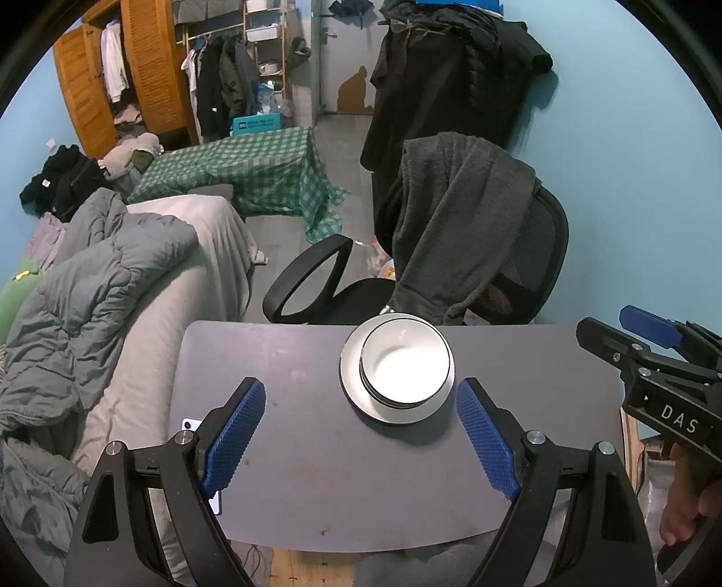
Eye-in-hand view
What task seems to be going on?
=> Handling dishes with a gripper
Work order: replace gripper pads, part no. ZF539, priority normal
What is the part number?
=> The part number is ZF539.
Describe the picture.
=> A gripper with blue pads is held over a grey table with white dishes on it, in a bedroom with a black office chair, a bed and hanging clothes.
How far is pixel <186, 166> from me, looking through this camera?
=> I'd estimate 44.9 inches.
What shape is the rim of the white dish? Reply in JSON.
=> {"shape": "round"}
